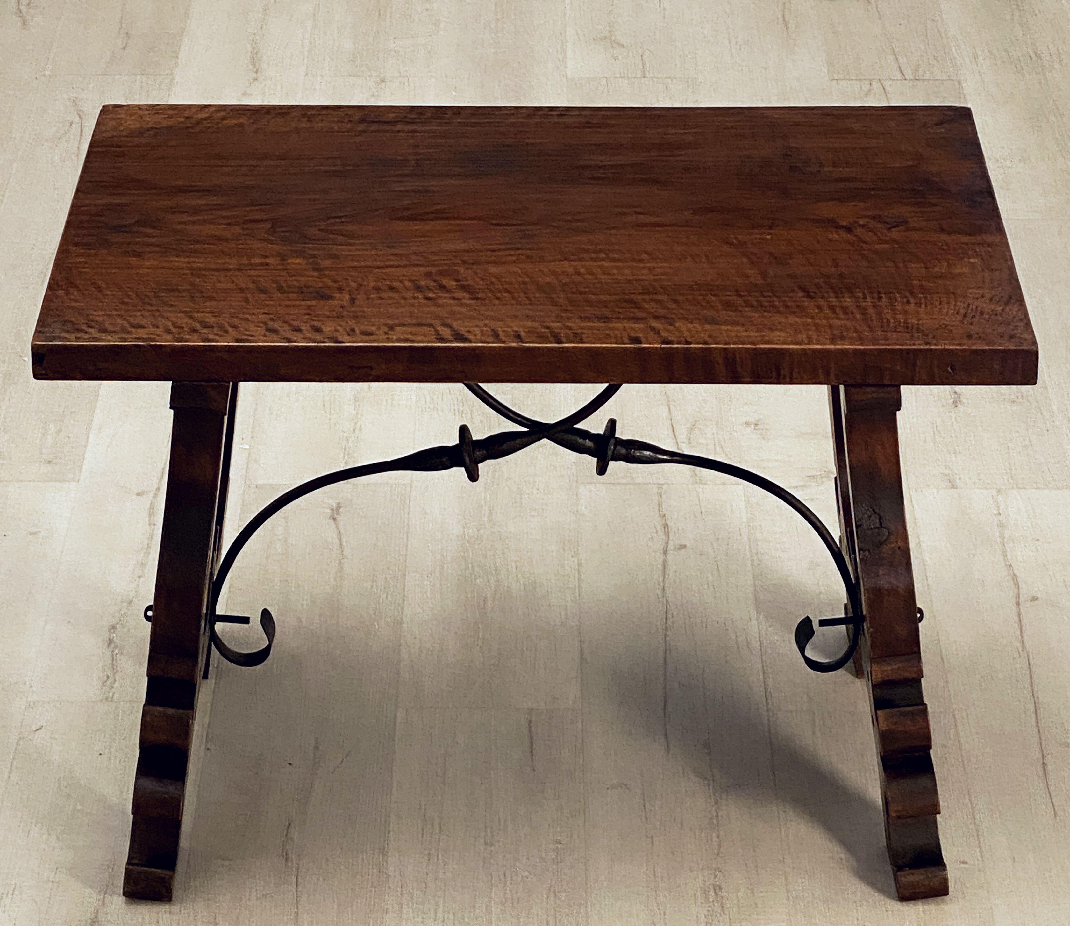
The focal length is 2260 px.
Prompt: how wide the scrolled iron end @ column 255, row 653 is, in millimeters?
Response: 60 millimeters

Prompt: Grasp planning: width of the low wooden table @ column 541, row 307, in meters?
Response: 0.882 meters

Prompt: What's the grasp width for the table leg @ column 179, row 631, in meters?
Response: 0.049 meters

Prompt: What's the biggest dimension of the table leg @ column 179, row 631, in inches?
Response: 19.1 inches

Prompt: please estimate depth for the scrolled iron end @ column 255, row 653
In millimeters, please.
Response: 2312 millimeters

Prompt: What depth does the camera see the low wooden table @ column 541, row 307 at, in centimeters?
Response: 193.0 centimeters

